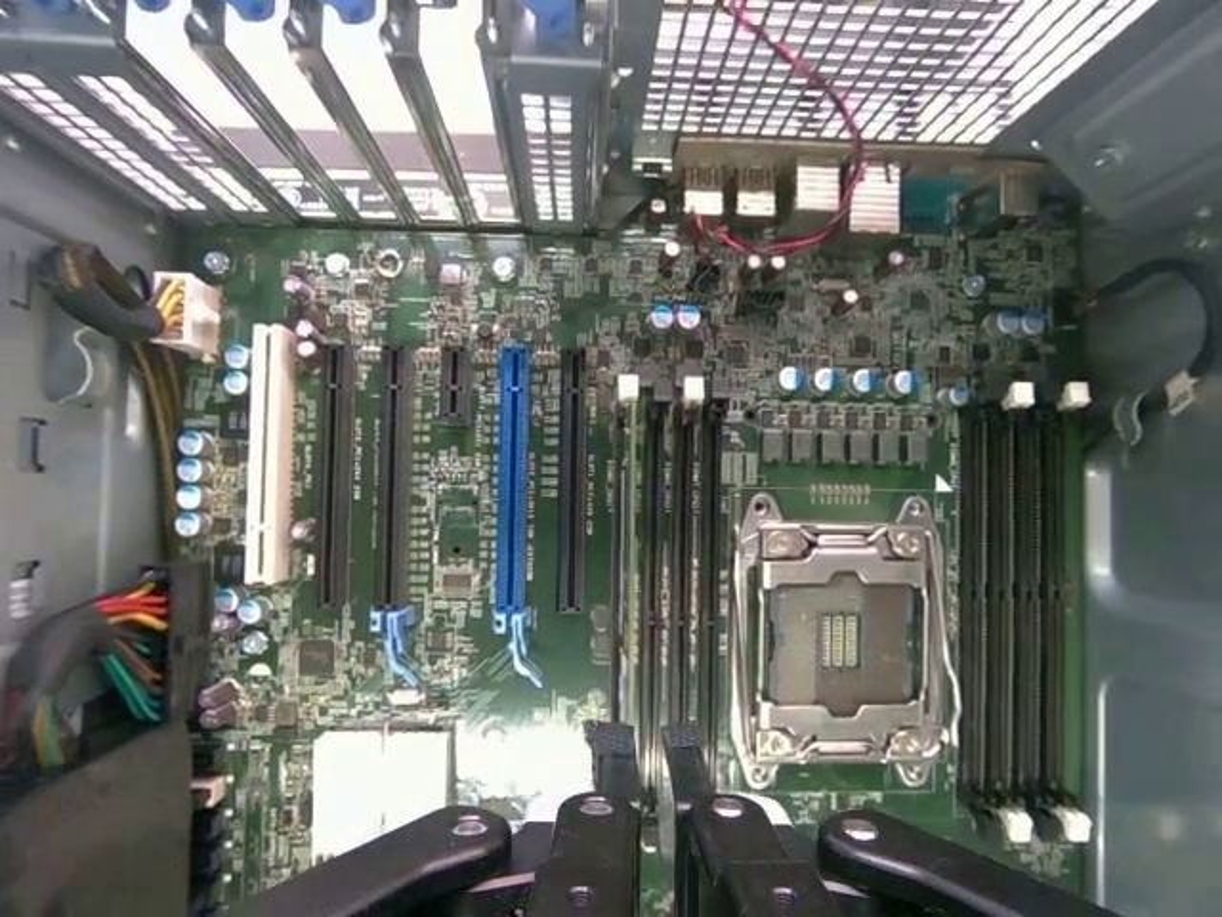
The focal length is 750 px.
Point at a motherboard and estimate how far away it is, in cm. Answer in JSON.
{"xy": [516, 491], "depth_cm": 26.0}
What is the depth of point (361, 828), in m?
0.251
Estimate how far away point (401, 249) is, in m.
0.268
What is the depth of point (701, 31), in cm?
18.3
